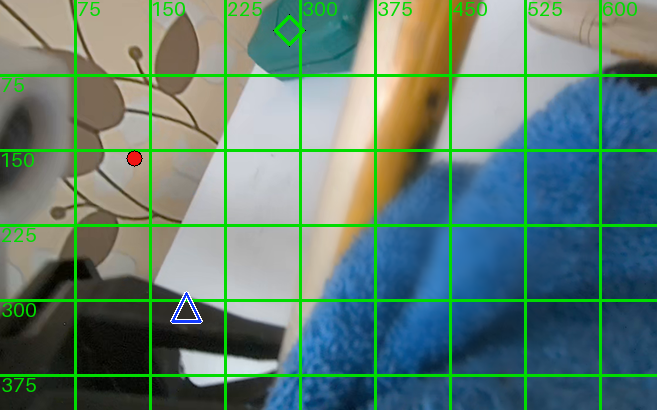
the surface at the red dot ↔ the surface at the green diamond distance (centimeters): 32.6
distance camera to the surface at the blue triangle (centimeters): 14.3
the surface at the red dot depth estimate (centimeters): 62.2
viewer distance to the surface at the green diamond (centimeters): 44.2
